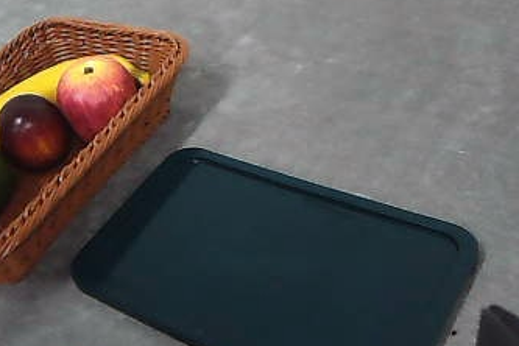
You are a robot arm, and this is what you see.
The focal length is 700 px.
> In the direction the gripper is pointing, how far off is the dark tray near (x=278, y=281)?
323 millimetres
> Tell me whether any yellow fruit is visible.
Yes, there is a yellow fruit that looks like a banana.
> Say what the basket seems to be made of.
The basket seems to be made of woven wicker.
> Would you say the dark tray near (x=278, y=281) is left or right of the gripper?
Right
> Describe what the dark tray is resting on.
On a grey surface
